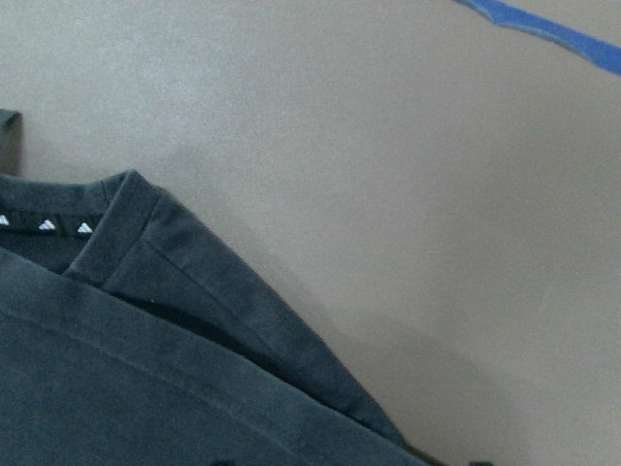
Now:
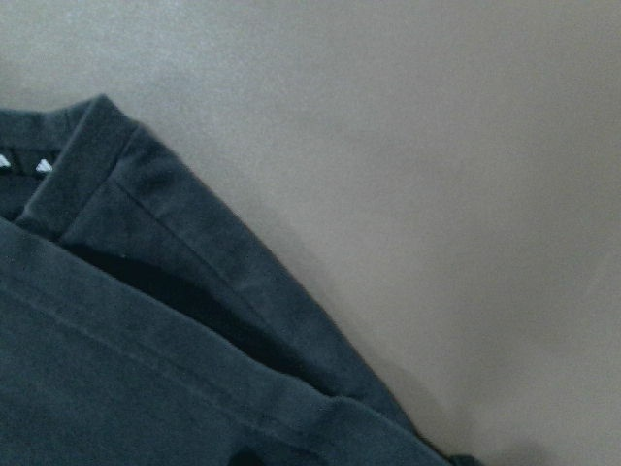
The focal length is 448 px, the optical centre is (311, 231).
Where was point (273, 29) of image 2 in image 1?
[269, 109]
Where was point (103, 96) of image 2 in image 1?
[133, 171]
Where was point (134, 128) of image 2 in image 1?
[159, 195]
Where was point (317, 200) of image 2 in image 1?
[311, 247]
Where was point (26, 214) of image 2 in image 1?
[72, 268]
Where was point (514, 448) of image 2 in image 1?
[483, 447]
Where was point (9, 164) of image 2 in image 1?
[54, 227]
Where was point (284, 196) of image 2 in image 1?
[284, 245]
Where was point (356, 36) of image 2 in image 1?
[337, 112]
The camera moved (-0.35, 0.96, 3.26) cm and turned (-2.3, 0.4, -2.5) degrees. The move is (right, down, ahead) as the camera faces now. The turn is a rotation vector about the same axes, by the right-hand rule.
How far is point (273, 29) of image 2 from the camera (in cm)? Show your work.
Match in image 1: (269, 109)
Lens distortion: small
Corrected for the turn = (269, 109) rotated by (2.3, -0.4, 2.5) degrees = (271, 88)
Disparity in y = 88 − 29 = 59 px
Pixels from centre = 88 − 231 = -143 px
Depth = (focal length × move down − pixels from centre × move ahead) ÷ disparity = (448 × 0.96 − (-143) × 3.26) ÷ 59 = (430.08 − (-466.18)) ÷ 59 = 896.26 ÷ 59 = 15.2 cm
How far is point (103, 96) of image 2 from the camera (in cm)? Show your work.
Match in image 1: (133, 171)
Lens distortion: small
Corrected for the turn = (133, 171) rotated by (2.3, -0.4, 2.5) degrees = (131, 145)
Disparity in y = 145 − 96 = 49 px
Pixels from centre = 145 − 231 = -86 px
Depth = (focal length × move down − pixels from centre × move ahead) ÷ disparity = (448 × 0.96 − (-86) × 3.26) ÷ 49 = (430.08 − (-280.36)) ÷ 49 = 710.44 ÷ 49 = 14.5 cm
